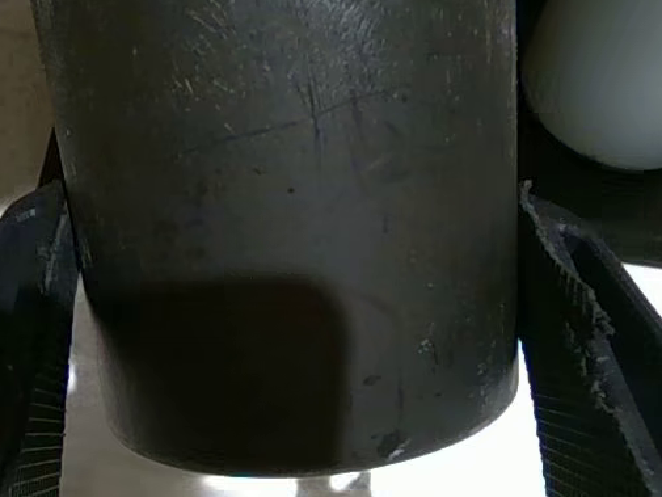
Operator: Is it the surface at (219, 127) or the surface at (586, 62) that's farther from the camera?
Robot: The surface at (586, 62)
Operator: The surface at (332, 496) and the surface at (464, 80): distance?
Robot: 5.1 inches
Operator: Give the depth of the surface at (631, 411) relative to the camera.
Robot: 3.7 inches
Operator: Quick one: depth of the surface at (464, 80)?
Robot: 4.0 inches
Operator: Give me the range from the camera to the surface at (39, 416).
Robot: 3.6 inches
